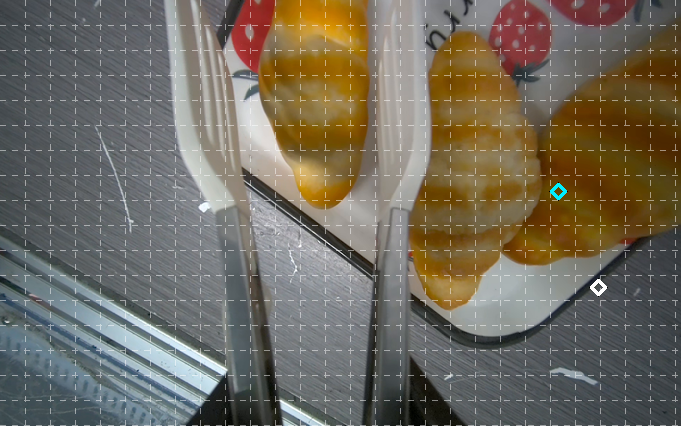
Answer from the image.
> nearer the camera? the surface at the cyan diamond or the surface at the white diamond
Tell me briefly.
The surface at the cyan diamond, it seems.
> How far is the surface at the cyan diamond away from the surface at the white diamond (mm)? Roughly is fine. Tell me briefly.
Just about 99 mm.
